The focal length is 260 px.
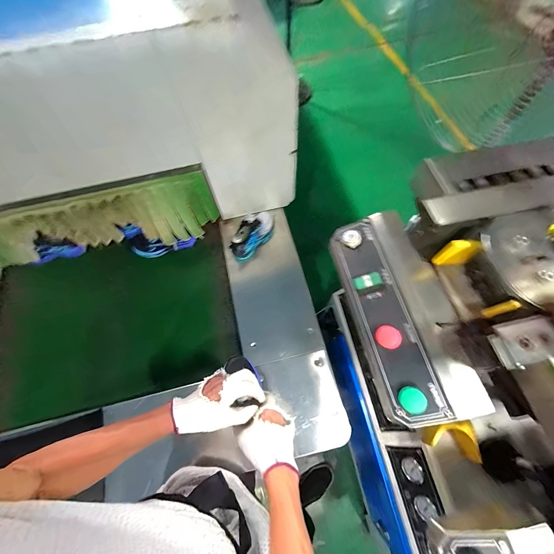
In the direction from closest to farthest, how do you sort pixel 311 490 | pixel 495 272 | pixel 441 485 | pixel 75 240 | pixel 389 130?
pixel 495 272 < pixel 441 485 < pixel 75 240 < pixel 311 490 < pixel 389 130

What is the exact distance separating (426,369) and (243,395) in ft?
1.11

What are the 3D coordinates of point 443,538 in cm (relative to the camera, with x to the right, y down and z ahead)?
(25.7, 40.2, 39.6)

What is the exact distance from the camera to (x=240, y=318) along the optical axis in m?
0.78

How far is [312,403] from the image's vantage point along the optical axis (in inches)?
27.08

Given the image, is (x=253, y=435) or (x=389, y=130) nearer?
(x=253, y=435)

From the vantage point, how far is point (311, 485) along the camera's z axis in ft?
3.71

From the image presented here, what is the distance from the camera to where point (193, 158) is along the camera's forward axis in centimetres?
68.8

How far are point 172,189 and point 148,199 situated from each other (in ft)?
0.24

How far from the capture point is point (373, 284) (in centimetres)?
53.2

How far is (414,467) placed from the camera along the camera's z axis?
639 millimetres

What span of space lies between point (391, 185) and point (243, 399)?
2.06 meters

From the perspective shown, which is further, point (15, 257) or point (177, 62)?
point (15, 257)

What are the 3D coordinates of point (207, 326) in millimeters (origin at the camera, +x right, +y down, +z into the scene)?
(-240, 171, 887)

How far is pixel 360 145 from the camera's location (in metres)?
2.10

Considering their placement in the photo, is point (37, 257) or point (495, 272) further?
point (37, 257)

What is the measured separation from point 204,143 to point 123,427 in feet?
2.08

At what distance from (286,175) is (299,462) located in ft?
4.11

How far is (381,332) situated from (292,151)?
0.55 meters

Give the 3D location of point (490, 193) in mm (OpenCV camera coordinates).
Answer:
(384, -150, 462)

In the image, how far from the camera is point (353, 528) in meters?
1.15

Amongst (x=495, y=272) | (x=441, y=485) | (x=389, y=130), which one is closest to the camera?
(x=495, y=272)

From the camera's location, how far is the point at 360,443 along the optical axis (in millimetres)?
1075
